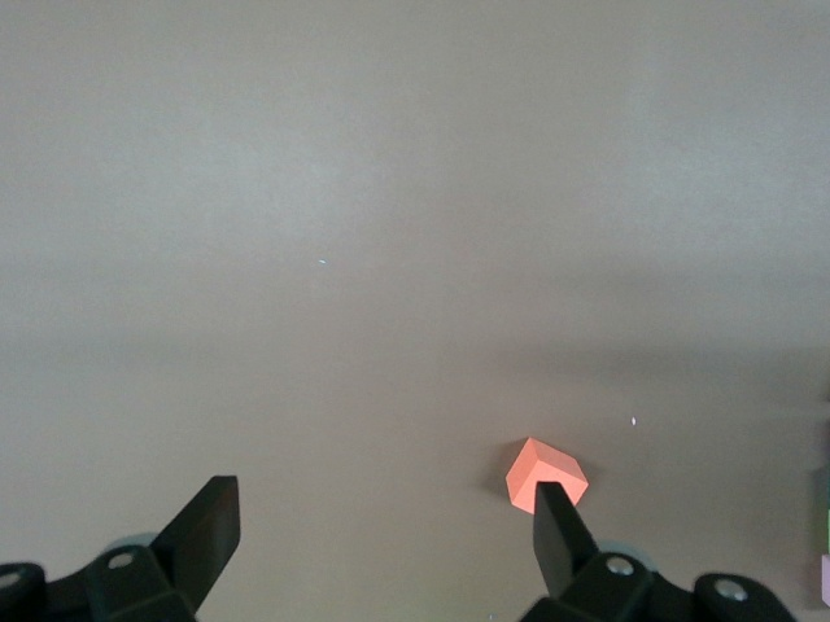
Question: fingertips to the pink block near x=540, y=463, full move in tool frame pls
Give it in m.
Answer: 0.140 m right, then 0.128 m down, then 0.365 m forward

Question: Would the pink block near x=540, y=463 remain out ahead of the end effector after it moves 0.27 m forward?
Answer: yes

